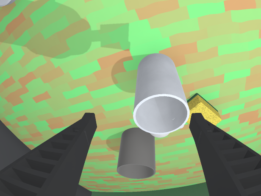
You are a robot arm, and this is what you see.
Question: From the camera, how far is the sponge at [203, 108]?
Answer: About 27.4 cm.

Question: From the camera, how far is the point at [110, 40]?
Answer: About 24.1 cm.

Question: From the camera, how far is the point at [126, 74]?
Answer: About 28.1 cm.

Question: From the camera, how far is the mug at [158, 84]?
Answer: About 17.5 cm.

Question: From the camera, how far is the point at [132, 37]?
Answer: About 23.5 cm.

